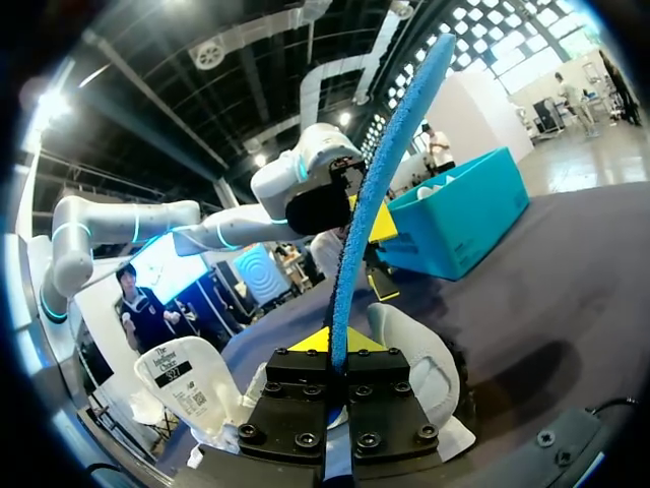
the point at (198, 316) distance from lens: 2.8 m
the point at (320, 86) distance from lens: 4.6 m
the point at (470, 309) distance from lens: 0.2 m
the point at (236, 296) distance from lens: 4.0 m
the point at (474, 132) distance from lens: 3.9 m
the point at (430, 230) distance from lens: 0.3 m
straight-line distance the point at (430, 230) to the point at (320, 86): 6.2 m
